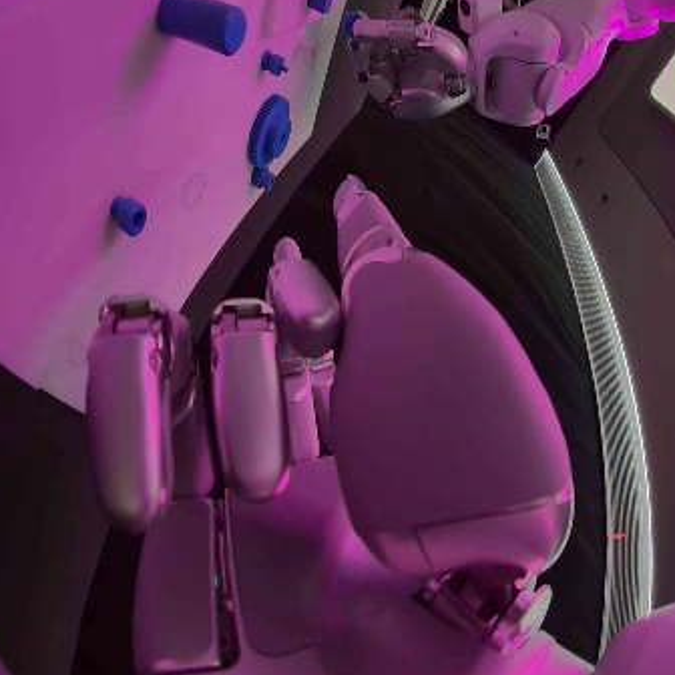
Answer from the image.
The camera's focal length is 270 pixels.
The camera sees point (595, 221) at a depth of 1.392 m.
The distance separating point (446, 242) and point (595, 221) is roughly 1.597 m.
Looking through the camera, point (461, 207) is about 1.178 m away.
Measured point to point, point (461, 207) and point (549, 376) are 0.784 m apart.
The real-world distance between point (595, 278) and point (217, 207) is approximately 2.158 m.
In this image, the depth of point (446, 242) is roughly 1.026 m.
